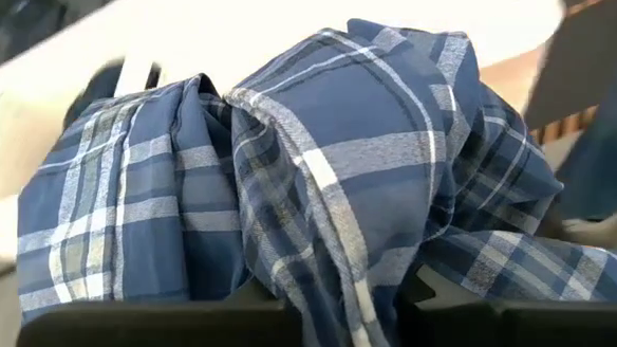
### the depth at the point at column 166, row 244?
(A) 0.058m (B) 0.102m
B

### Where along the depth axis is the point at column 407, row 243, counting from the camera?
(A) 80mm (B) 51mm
A

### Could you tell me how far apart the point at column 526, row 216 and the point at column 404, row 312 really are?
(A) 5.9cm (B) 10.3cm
B

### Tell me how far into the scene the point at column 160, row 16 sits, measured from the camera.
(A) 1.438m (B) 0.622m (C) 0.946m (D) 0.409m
D

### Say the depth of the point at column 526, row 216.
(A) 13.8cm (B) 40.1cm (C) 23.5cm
A

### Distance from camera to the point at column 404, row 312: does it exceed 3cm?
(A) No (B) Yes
B

